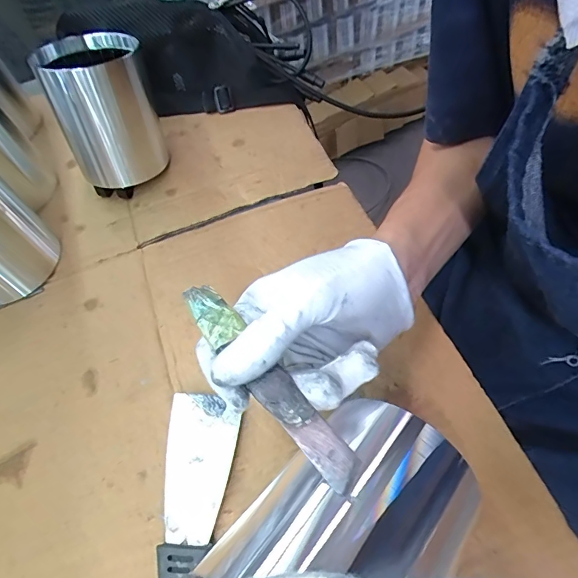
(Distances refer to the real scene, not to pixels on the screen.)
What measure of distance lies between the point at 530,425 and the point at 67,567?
0.36 meters

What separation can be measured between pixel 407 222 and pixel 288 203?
0.15 m

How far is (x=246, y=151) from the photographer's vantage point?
0.44 m

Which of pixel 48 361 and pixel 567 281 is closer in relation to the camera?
pixel 567 281

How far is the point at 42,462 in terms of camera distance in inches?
11.56

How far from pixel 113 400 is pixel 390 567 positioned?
0.732 ft

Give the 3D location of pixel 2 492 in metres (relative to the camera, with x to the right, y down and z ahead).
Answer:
(-0.195, 0.138, 0.284)

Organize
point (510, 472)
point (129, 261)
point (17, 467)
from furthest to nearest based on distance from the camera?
1. point (129, 261)
2. point (17, 467)
3. point (510, 472)

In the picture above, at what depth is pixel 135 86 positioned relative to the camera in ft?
1.25

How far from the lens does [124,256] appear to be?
38.8cm

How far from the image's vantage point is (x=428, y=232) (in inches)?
11.07

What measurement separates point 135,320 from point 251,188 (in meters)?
0.17

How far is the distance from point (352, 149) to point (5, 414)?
5.000ft

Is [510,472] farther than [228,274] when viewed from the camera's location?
No

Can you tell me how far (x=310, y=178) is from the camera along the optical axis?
16.33 inches

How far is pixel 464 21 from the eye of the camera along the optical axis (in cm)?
28.4

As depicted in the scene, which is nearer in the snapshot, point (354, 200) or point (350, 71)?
point (354, 200)

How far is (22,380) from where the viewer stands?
1.087 ft

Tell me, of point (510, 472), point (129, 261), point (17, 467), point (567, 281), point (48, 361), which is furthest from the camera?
point (129, 261)

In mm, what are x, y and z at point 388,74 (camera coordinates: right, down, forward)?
(404, -865, 1691)

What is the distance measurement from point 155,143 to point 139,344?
218mm

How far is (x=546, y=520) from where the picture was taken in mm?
248

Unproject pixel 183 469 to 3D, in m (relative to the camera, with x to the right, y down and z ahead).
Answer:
(-0.069, 0.117, 0.272)
